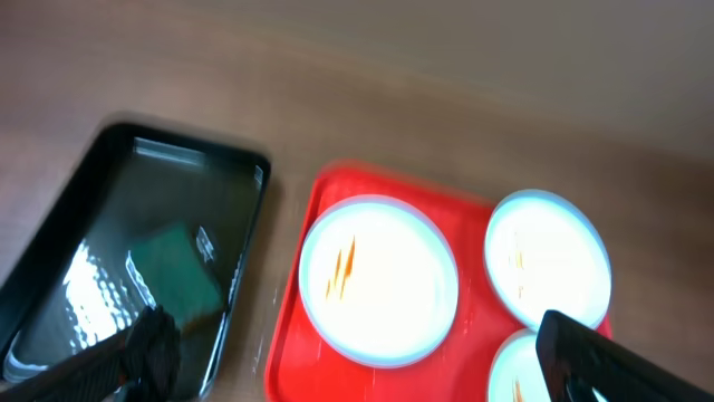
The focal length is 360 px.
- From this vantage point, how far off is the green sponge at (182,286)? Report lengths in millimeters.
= 337
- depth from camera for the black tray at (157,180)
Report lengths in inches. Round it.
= 16
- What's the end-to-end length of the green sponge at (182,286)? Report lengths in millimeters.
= 94
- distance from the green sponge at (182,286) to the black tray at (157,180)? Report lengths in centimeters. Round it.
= 14
